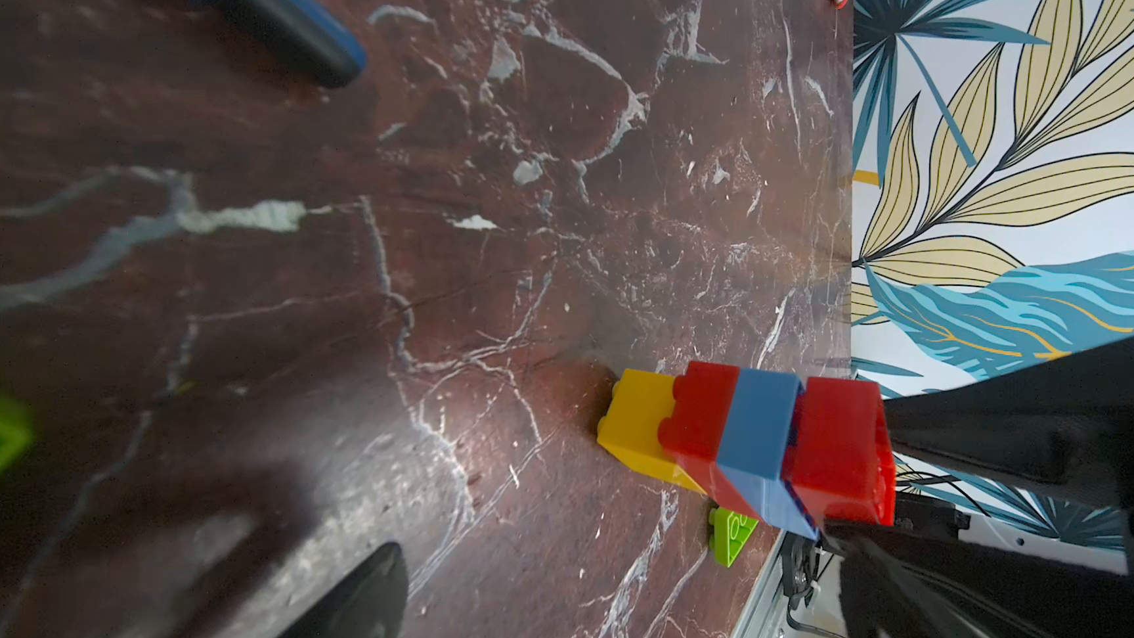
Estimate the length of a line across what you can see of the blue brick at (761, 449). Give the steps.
Real size ≈ 4.7 cm
Endpoints: (753, 369), (769, 523)
Size in pixels = √((769 − 753)² + (523 − 369)²) = 155 px
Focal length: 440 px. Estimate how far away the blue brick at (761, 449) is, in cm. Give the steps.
Distance from the camera = focal length × real size / size in pixels = 440 × 4.7 / 155 = 13.3 cm
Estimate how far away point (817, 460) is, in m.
0.121
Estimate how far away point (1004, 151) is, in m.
0.567
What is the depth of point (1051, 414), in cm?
11.2
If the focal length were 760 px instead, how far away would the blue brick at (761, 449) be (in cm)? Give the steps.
Distance from the camera = focal length × real size / size in pixels = 760 × 4.7 / 155 = 23.0 cm
